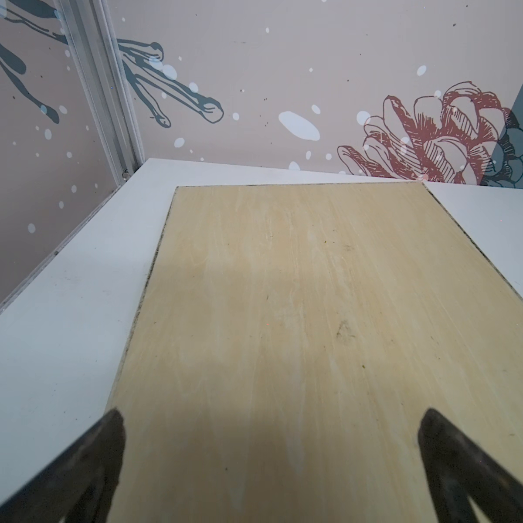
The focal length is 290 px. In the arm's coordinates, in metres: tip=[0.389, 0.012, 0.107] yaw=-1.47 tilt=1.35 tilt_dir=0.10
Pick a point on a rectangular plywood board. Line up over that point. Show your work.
Rectangular plywood board: at (328, 314)
Spot straight below the gripper: (266, 495)
Error right in the image ~ 0.047 m
Error up in the image ~ 0.103 m
Image right, in the arm's axes = (cos(yaw), sin(yaw)) = (cos(-1.47), sin(-1.47)) = (0.101, -0.995)
Image up, in the arm's axes = (-sin(yaw), cos(yaw)) = (0.995, 0.101)
Move = error right * image right + error up * image up = 0.047 * (0.101, -0.995) + 0.103 * (0.995, 0.101) = (0.107, -0.036) m
Goal = tip + move = (0.389, 0.012) + (0.107, -0.036) = (0.496, -0.024) m
Length of the move = sqrt(0.107**2 + (-0.036)**2) = 0.113 m
Already lined up (within 0.02 m)? 0.113 >= 0.02, so no
